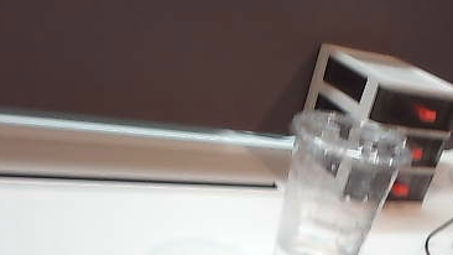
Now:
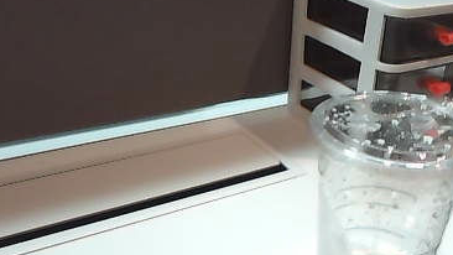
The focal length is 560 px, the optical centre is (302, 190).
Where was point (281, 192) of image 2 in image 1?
[268, 201]
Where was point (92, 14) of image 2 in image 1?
[159, 35]
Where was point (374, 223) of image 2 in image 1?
[321, 197]
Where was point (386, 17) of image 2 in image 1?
[379, 87]
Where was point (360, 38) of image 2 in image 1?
[358, 100]
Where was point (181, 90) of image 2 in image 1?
[210, 112]
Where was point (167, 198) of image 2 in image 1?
[177, 183]
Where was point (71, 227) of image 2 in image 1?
[98, 181]
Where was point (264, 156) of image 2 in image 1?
[263, 176]
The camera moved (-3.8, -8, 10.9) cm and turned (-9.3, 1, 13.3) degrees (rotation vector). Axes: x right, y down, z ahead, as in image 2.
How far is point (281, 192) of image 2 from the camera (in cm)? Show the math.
In image 1: (268, 201)
Lens distortion: small
Without the rotation = (268, 201) rotated by (9.3, -1, -13.3) degrees = (251, 119)
Shift in y = 119 - 192 = -73 px
Pixels from centre = 119 - 190 = -71 px
Depth = (focal length * move down - pixels from centre * move ahead) / shift = (560 * (-8) - (-71) * 10.9) / (-73) = (-4480 - (-773.9)) / (-73) = -3706.1 / (-73) = 50.8 cm
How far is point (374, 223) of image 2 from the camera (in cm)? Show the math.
In image 1: (321, 197)
Lens distortion: small
Without the rotation = (321, 197) rotated by (9.3, -1, -13.3) degrees = (302, 103)
Shift in y = 103 - 223 = -120 px
Pixels from centre = 103 - 190 = -87 px
Depth = (focal length * move down - pixels from centre * move ahead) / shift = (560 * (-8) - (-87) * 10.9) / (-120) = (-4480 - (-948.3)) / (-120) = -3531.7 / (-120) = 29.4 cm
